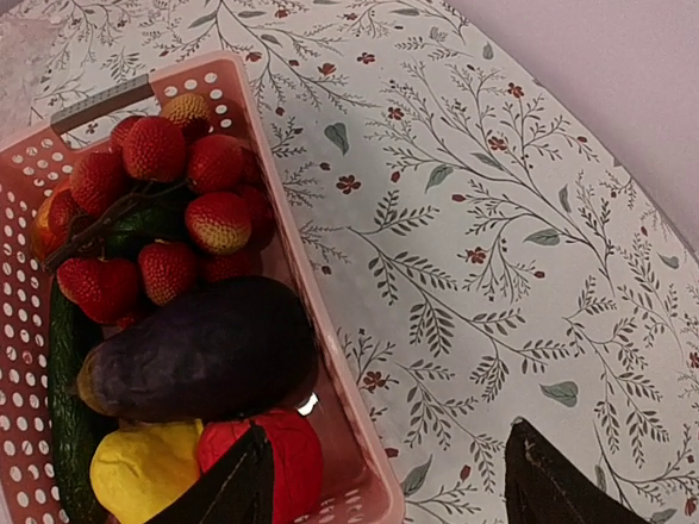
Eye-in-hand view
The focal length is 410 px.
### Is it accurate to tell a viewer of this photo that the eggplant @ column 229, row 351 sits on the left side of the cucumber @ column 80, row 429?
No

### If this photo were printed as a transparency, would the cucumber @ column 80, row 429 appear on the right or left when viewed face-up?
Left

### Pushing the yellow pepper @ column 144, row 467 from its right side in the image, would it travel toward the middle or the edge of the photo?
The edge

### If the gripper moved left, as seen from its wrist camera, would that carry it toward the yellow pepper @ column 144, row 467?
Yes

